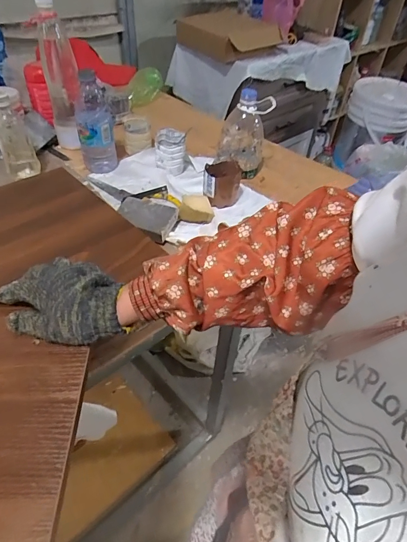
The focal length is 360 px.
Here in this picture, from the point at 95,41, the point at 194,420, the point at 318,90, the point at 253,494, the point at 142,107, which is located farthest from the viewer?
the point at 318,90

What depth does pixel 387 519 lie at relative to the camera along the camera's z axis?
0.183 metres

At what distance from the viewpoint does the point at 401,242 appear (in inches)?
9.29

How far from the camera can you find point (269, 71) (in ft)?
4.576

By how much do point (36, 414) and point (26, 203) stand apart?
0.363 meters

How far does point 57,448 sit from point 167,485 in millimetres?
913

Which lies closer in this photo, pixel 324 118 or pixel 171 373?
pixel 171 373

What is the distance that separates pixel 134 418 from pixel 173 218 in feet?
2.763

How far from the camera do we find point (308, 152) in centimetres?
198.1

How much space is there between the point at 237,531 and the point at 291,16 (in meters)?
1.699

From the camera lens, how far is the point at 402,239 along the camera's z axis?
0.235 m

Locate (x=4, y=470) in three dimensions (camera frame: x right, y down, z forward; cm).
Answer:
(-16.1, 16.1, 29.2)

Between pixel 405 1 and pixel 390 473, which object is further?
pixel 405 1

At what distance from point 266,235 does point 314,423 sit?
183mm

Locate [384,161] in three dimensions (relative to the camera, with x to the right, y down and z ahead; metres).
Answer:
(0.694, -0.422, 1.392)

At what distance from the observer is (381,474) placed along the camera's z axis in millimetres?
196

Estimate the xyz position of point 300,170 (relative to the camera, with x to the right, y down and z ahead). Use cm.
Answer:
(22.2, -23.0, 82.4)

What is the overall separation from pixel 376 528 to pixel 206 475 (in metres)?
1.045

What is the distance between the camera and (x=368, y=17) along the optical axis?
1.908m

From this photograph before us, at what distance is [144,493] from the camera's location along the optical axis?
1057 millimetres

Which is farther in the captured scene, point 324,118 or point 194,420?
point 324,118

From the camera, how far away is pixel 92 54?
1.090m

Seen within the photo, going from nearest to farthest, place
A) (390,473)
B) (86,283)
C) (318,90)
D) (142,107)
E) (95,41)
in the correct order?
(390,473)
(86,283)
(142,107)
(95,41)
(318,90)
